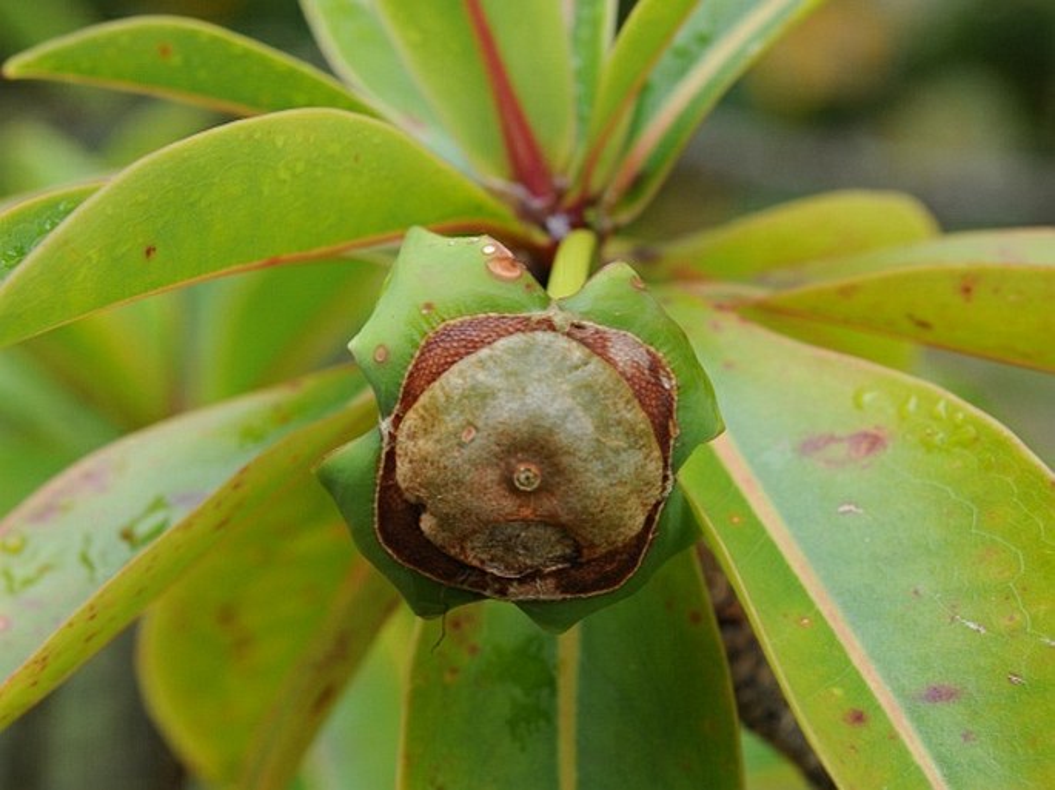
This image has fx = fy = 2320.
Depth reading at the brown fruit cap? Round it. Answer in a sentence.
I'd estimate 20 cm.
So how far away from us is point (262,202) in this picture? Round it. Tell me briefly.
Looks like 22 cm.
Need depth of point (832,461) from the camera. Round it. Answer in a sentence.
The camera is 23 cm from point (832,461).
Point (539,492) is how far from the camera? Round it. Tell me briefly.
Roughly 20 cm.
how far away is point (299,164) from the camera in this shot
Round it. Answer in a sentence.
It's roughly 22 cm from the lens.
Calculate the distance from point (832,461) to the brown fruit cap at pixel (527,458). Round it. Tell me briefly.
Looks like 4 cm.
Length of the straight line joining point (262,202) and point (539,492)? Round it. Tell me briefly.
Close to 5 cm.
